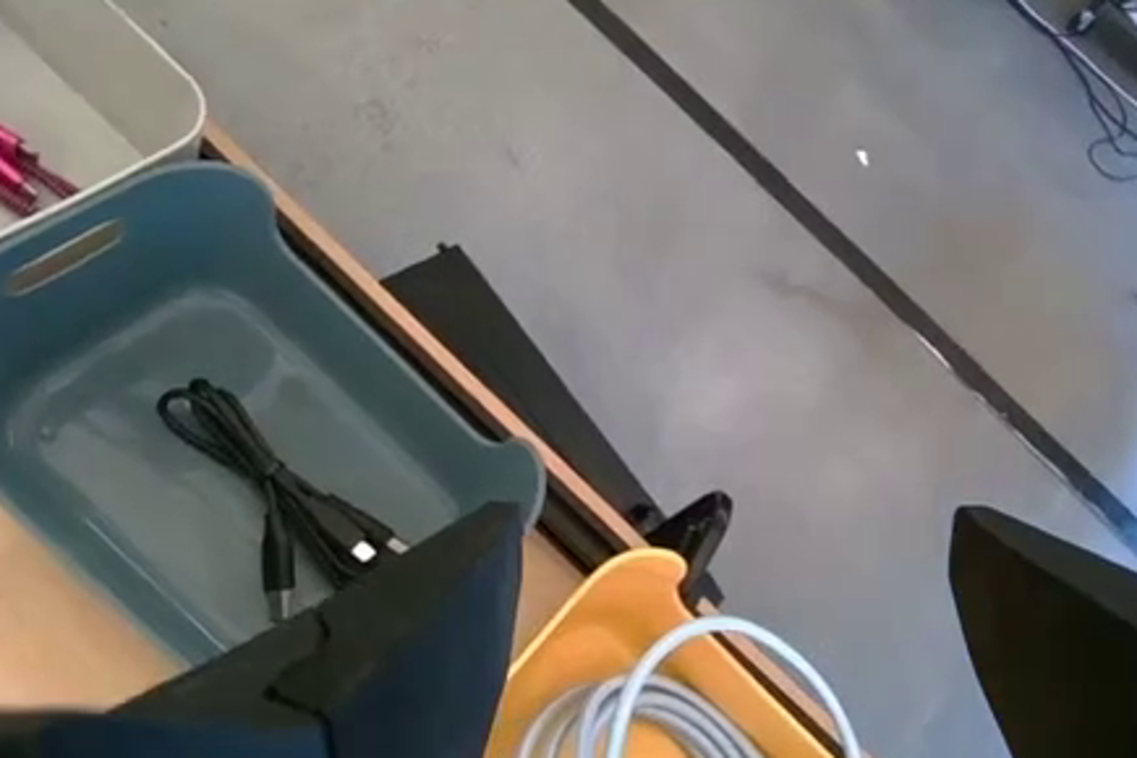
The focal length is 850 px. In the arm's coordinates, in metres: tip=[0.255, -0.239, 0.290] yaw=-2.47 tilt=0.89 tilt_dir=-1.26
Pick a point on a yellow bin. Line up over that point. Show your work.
Yellow bin: pixel (615, 636)
Where the gripper would land: (403, 727)
Offset right in the image: about 0.092 m
Offset up in the image: about 0.045 m
Image right, in the arm's axes = (cos(yaw), sin(yaw)) = (cos(-2.47), sin(-2.47)) = (-0.783, -0.622)
Image up, in the arm's axes = (-sin(yaw), cos(yaw)) = (0.622, -0.783)
Move = offset right * image right + offset up * image up = 0.092 * (-0.783, -0.622) + 0.045 * (0.622, -0.783) = (-0.044, -0.092) m
Target = tip + move = (0.255, -0.239) + (-0.044, -0.092) = (0.211, -0.331) m
Distance to move = sqrt((-0.044)^2 + (-0.092)^2) = 0.102 m
Lined up already (within 0.02 m)? 0.102 >= 0.02, so no
